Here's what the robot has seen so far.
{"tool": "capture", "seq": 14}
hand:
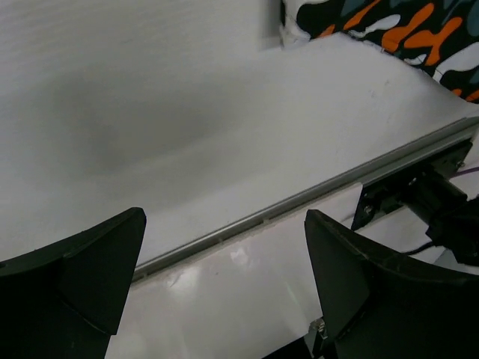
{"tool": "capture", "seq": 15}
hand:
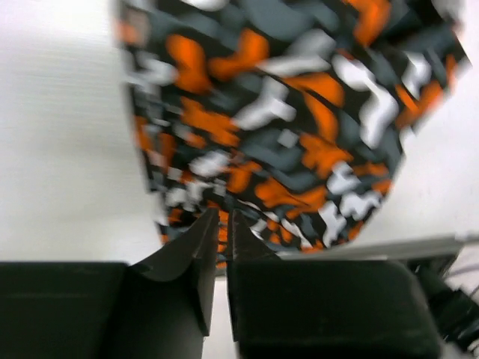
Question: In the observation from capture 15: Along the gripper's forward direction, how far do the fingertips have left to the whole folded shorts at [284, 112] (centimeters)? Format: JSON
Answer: {"answer_cm": 9.7}

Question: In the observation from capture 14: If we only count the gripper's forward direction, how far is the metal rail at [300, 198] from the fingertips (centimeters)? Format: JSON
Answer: {"answer_cm": 12.6}

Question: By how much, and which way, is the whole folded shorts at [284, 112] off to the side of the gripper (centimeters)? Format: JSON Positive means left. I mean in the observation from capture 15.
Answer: {"left_cm": -4.2}

